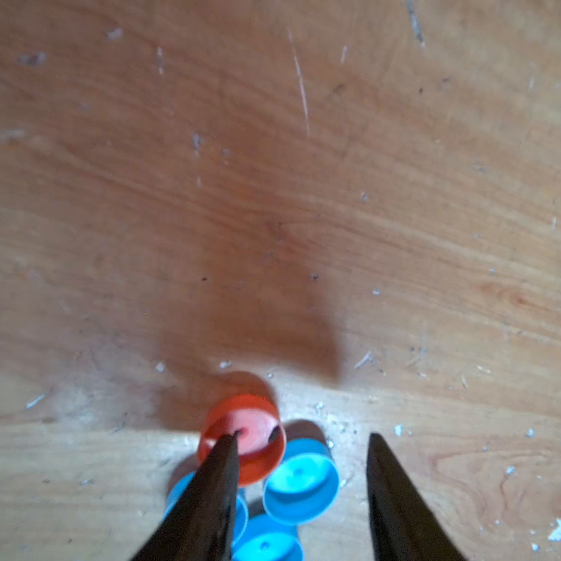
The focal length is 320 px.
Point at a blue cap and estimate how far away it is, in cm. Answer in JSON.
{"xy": [304, 482], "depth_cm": 11.0}
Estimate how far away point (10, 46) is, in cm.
6.8
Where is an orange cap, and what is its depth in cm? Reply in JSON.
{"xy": [245, 415], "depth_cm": 9.7}
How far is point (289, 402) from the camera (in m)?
0.10
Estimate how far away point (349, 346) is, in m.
0.10
